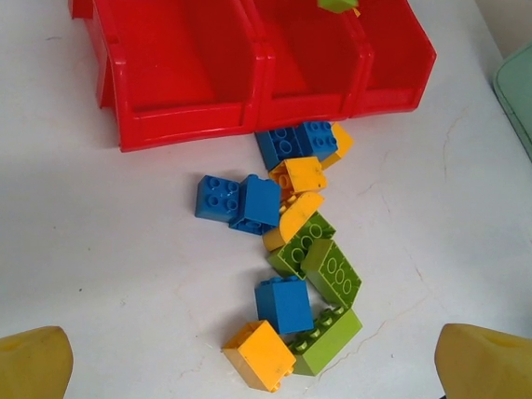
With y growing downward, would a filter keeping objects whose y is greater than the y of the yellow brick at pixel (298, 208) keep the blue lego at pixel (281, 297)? yes
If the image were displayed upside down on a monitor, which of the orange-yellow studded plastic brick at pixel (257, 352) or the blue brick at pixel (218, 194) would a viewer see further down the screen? the blue brick
